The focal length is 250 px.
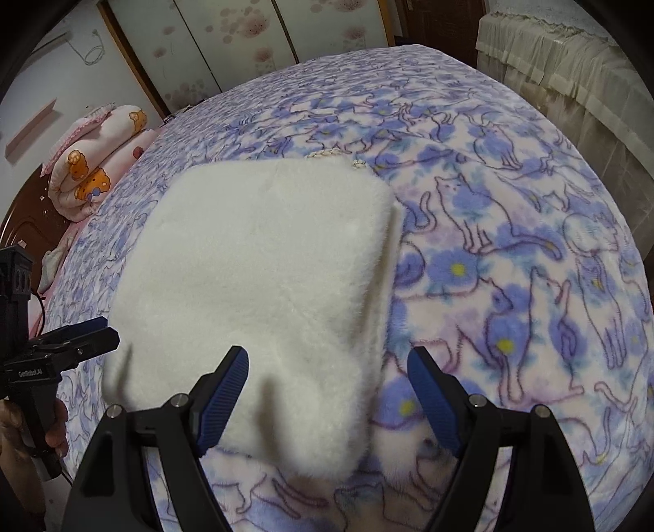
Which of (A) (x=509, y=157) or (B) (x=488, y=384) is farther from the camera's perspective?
(A) (x=509, y=157)

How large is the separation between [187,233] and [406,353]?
21.9 cm

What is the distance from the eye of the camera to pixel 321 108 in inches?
16.86

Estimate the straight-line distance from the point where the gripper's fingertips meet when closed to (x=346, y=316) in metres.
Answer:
0.030

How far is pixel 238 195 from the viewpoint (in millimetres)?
233

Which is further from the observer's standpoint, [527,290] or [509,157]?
[509,157]

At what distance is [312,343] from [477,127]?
37.9 centimetres

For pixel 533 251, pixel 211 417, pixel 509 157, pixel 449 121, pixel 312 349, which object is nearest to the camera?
pixel 211 417

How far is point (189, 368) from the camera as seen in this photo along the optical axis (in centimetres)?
14.5

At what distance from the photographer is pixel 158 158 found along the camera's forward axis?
0.702 metres

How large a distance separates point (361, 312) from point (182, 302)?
0.135m

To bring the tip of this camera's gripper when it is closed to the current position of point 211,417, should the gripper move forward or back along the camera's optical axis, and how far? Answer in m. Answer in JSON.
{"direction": "back", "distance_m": 0.060}

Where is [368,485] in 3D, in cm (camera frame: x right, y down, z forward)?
(2.9, 14.6, 13.4)

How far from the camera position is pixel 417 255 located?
0.683 ft

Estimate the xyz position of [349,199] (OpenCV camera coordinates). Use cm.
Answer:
(1.8, -7.0, 20.4)

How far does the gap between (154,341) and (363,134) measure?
360mm

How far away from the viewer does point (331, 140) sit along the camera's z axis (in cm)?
33.6

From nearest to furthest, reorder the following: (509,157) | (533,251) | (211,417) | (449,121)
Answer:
(211,417) < (533,251) < (509,157) < (449,121)

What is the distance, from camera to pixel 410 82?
419 mm

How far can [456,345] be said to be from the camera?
163 mm

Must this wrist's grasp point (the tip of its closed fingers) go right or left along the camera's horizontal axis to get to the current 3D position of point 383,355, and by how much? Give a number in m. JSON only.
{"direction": "right", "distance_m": 0.040}

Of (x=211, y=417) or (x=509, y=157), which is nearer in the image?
(x=211, y=417)

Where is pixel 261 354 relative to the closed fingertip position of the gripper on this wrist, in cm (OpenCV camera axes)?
(-4.3, 0.9, 1.9)

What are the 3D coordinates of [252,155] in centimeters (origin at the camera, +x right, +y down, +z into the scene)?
(-12.9, -21.7, 37.9)

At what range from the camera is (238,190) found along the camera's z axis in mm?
239

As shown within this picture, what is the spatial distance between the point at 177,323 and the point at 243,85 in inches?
54.61

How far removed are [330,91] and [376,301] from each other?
58.4 centimetres
